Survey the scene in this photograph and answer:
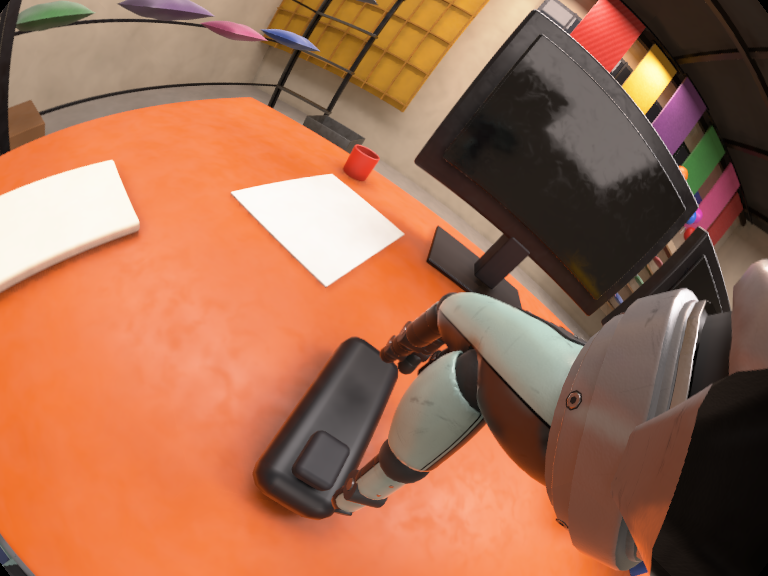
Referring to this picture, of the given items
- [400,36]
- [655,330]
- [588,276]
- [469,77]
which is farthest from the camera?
[469,77]

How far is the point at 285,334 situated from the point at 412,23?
3982 millimetres

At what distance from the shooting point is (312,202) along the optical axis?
0.480 m

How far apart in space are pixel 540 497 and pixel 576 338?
429mm

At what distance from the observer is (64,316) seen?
5.60 inches

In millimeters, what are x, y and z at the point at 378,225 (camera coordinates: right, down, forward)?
(-11, -124, 554)

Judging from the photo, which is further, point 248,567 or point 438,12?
point 438,12

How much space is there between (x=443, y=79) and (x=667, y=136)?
313.4cm

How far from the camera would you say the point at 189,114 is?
46.8 centimetres

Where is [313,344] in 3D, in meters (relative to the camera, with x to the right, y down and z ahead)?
(-0.077, 0.062, 0.302)

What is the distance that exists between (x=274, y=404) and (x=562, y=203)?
587mm

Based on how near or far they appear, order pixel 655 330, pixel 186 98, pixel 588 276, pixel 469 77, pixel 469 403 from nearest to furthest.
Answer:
1. pixel 655 330
2. pixel 469 403
3. pixel 588 276
4. pixel 186 98
5. pixel 469 77

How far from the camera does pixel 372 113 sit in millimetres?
3543

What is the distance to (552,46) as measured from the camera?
0.316 m

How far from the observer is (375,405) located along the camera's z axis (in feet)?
0.772

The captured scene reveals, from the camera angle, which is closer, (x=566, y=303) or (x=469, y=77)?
(x=469, y=77)

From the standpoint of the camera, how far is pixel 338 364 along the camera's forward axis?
9.71 inches

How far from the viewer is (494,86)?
406 millimetres

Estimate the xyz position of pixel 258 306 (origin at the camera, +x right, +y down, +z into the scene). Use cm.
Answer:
(-13.8, 2.0, 29.2)

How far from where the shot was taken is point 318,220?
0.454 meters

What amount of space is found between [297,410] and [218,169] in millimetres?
420

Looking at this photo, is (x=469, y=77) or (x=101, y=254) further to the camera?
(x=469, y=77)

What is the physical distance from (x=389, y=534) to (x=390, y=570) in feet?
0.127
